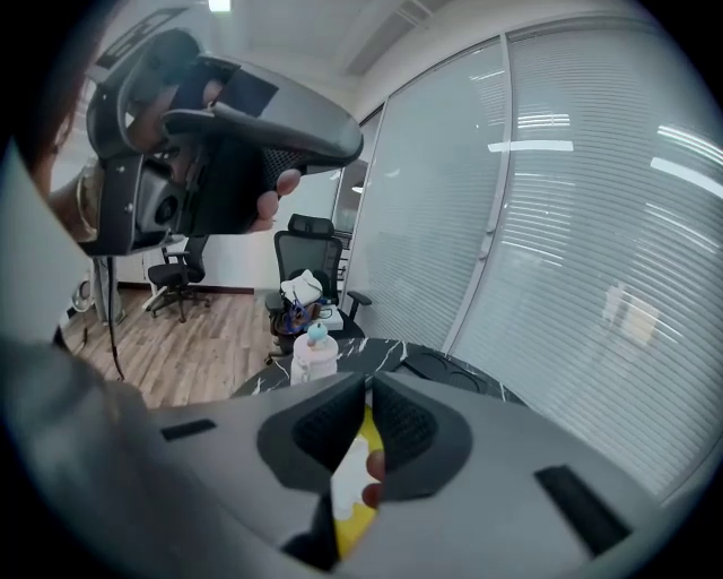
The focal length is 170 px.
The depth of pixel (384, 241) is 1080 mm.
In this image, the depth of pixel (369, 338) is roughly 579 mm.
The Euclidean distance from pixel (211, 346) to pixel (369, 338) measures 1443 mm.
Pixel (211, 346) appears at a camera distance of 1098 mm.
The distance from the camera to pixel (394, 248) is 989 mm.
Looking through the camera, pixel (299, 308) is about 995 mm away.
